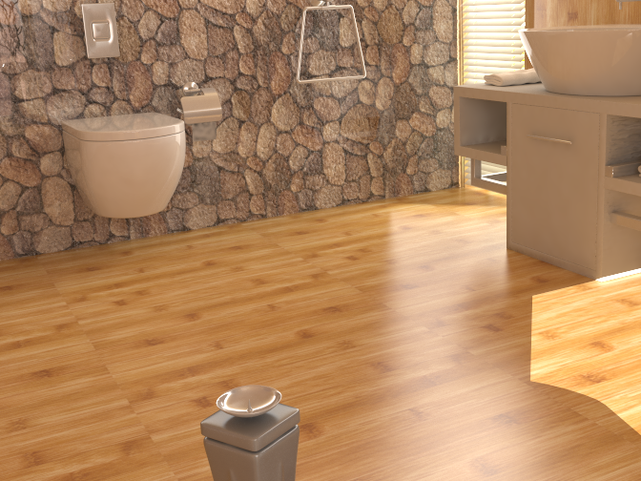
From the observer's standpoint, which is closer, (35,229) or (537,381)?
(537,381)

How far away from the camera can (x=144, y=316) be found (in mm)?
2586

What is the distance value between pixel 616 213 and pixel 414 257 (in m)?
0.74

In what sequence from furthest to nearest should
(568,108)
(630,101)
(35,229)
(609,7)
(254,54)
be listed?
1. (254,54)
2. (35,229)
3. (609,7)
4. (568,108)
5. (630,101)

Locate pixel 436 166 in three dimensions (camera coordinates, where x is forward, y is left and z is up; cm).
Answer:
(402, -55, 35)

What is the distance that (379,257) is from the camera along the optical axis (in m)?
3.05

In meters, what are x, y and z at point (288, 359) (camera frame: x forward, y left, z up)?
(2.21, 0.08, -0.31)

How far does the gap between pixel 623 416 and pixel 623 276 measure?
982 millimetres

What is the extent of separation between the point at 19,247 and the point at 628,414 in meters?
2.35

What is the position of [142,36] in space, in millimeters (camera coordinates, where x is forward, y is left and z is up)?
(3297, 688, 790)

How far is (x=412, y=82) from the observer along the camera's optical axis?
3.86 m

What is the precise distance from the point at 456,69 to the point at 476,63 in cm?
11

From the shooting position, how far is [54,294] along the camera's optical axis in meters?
2.84

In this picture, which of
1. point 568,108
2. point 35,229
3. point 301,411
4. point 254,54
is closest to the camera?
point 301,411

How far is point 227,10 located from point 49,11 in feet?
2.26

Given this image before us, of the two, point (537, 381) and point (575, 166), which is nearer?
point (537, 381)

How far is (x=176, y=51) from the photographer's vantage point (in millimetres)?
3367

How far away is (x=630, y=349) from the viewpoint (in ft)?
7.00

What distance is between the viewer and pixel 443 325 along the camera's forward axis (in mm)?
2367

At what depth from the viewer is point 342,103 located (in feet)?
12.2

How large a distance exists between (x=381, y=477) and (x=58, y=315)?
4.55ft

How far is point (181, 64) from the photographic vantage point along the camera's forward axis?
3.39 meters

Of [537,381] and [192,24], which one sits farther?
[192,24]
